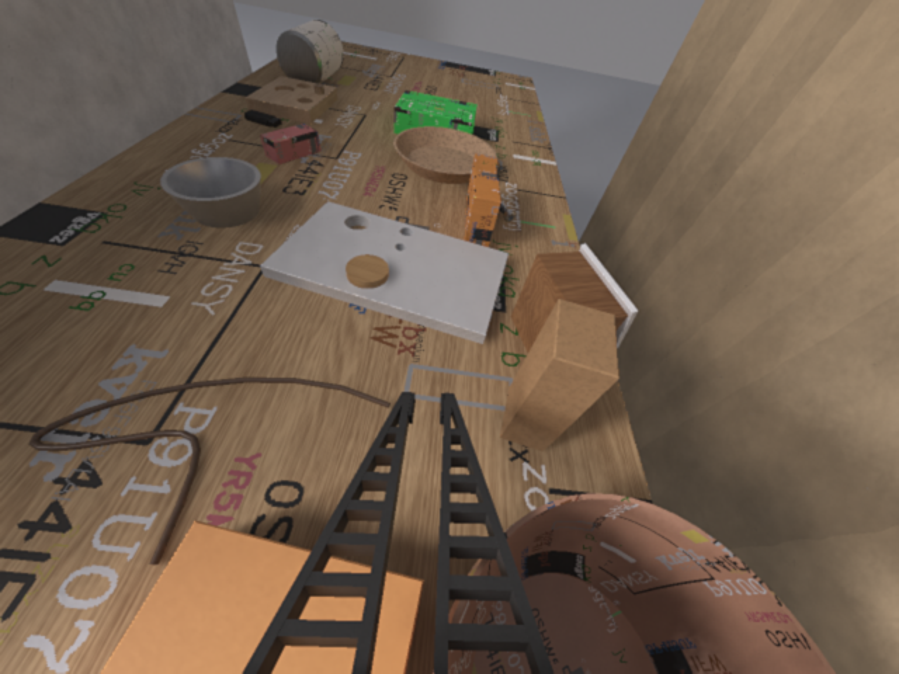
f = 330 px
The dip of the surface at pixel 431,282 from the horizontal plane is 0°.
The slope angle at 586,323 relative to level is 0°.
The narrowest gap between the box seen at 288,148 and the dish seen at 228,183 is 7 centimetres.
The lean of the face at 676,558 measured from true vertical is 11°.
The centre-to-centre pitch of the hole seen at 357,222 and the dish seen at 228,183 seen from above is 13 centimetres.
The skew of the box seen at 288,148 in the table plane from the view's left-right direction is 53°.
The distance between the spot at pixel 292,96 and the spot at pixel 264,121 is 8 centimetres.
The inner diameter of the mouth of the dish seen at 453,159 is 13 centimetres.
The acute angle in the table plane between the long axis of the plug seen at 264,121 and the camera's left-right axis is 18°.
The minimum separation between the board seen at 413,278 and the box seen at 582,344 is 4 centimetres.
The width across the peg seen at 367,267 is 4 centimetres.
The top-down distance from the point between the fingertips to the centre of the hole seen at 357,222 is 23 centimetres.
